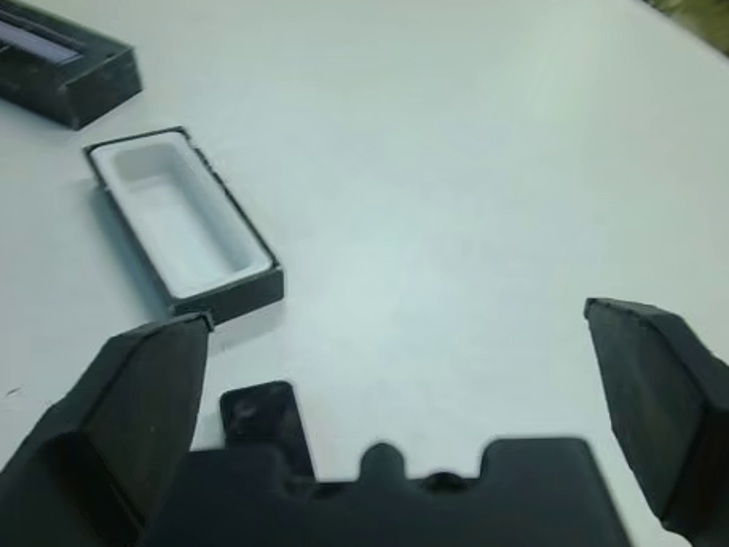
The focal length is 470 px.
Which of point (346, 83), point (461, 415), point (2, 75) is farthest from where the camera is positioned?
point (346, 83)

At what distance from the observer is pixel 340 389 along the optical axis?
20.0 cm

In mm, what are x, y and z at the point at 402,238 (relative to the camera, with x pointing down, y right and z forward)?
(-19, 21, 265)

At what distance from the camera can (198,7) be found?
0.393 m

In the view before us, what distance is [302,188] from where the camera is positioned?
0.279 m

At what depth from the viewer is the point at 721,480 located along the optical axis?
0.069 meters

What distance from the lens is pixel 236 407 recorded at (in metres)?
0.172

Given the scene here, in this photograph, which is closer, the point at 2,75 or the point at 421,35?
the point at 2,75

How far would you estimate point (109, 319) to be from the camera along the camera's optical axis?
0.684 ft

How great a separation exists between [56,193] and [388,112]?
204 mm

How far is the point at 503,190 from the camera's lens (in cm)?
30.5

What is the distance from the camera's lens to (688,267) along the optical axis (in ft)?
0.928

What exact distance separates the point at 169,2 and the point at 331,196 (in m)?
0.231

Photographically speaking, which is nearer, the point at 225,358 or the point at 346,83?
the point at 225,358

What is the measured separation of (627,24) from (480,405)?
0.495 meters

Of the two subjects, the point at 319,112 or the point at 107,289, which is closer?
the point at 107,289

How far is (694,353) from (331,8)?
0.424 metres

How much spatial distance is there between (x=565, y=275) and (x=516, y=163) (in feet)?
0.321

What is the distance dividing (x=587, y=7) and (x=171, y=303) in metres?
0.540

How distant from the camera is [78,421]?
0.073m

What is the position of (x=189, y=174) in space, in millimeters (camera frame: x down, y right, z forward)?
(-48, -86, 248)

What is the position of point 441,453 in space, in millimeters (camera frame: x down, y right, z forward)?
(74, 32, 187)

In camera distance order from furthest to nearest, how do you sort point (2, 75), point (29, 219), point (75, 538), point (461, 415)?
point (2, 75) > point (29, 219) > point (461, 415) > point (75, 538)
